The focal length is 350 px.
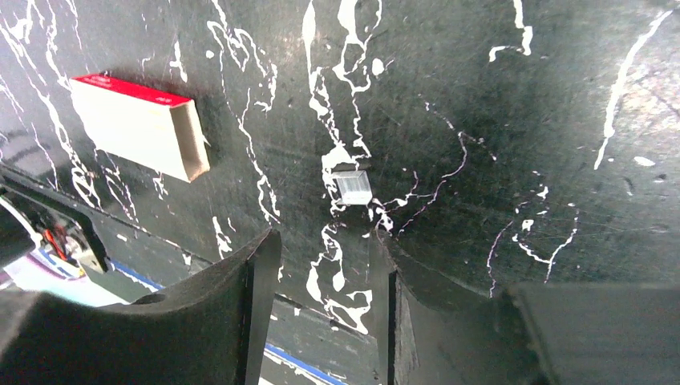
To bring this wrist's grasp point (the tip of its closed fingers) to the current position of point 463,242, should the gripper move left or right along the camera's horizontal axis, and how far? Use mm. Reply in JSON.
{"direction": "right", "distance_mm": 55}

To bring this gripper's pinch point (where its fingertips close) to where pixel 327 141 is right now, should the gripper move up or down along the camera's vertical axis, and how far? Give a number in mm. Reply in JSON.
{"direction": "up", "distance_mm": 39}

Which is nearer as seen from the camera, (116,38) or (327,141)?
(327,141)

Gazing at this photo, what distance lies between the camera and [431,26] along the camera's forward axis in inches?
3.91

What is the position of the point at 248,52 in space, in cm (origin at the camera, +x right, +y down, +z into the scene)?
(-3.5, -5.5, 13.2)

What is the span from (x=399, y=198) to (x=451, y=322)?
0.305 ft

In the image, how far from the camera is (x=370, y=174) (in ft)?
0.447

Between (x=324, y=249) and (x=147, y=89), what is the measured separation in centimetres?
11.3

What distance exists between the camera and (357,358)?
217mm

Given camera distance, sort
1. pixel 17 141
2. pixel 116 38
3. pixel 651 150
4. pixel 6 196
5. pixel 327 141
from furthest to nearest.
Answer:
pixel 6 196 → pixel 17 141 → pixel 116 38 → pixel 327 141 → pixel 651 150

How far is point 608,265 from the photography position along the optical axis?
0.113 m

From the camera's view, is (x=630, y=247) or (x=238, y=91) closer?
(x=630, y=247)

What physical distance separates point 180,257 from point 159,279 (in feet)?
0.194

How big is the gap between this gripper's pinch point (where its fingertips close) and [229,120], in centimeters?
6.6

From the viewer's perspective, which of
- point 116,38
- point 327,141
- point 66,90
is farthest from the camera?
point 66,90

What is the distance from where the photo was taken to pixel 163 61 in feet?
0.505

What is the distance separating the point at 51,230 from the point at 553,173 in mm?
409

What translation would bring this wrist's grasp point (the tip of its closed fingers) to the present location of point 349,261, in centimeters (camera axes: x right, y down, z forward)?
(1.2, 1.4, 2.0)

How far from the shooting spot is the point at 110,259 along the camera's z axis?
1.057ft

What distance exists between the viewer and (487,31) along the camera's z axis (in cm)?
9.4

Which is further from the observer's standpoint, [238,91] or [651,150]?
[238,91]

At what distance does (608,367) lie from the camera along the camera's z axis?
1.15 inches

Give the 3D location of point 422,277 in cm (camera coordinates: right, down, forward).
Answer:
(2.1, 2.1, 9.1)

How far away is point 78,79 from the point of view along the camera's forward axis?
167 millimetres

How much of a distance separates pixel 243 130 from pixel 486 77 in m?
0.101

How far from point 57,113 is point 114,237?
0.115 m

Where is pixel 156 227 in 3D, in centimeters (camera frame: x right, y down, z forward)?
(-12.8, 2.2, 24.1)
